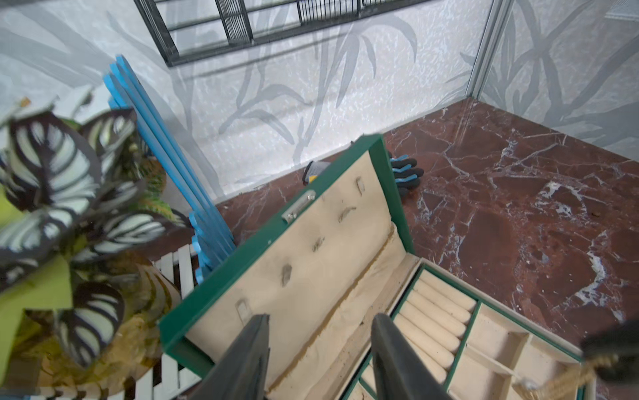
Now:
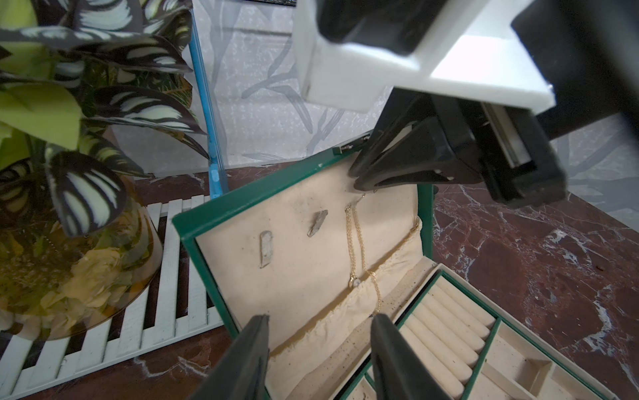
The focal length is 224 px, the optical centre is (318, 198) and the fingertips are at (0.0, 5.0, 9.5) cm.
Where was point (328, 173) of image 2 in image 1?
[285, 235]
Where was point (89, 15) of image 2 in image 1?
[56, 179]
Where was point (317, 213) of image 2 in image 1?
[284, 267]
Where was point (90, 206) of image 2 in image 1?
[97, 329]
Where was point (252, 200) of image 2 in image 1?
[222, 288]
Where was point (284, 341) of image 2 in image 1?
[281, 372]
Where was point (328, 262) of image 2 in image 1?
[308, 296]
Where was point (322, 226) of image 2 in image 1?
[292, 276]
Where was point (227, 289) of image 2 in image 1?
[217, 354]
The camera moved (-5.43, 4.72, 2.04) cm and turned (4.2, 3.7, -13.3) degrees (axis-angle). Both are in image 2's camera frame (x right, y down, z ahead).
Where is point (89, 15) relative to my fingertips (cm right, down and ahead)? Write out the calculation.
In image 1: (56, 179)
Lens distortion: small, but non-square pixels can throw off triangulation
Depth ≈ 11.4 cm
Right of the camera ≈ -11.7 cm
Down from the camera ≈ -8.8 cm
Offset = (right, down, depth) - fingertips = (-11.7, -8.8, 11.4) - (0.0, 5.0, 9.5) = (-11.7, -13.8, 1.9) cm
Between the fingers? no
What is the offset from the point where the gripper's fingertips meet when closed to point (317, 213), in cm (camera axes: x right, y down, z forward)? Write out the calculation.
In image 1: (284, 267)
Lens distortion: small
With the camera's turn undone = (284, 267) rotated by (-4.2, -3.7, 13.3) degrees = (251, 275)
Shift in x = 251 - 317 = -66 px
Pixels from centre = 251 - 318 = -67 px
Depth = (focal length * move right - pixels from centre * move ahead) / shift = (224 * (-5.43) - (-67) * 2.04) / (-66) = (-1216.32 - (-136.68)) / (-66) = -1079.64 / (-66) = 16.4 cm
Right of the camera = (x - centre x) * depth / focal length = (317 - 318) * 16.4 / 224 = -0.1 cm
Down from the camera = (y - centre y) * depth / focal length = (213 - 198) * 16.4 / 224 = 1.1 cm
Offset = (right, down, depth) - fingertips = (-0.1, 1.1, 16.4) - (0.0, 5.0, 9.5) = (-0.1, -3.9, 6.9) cm
Between the fingers? no
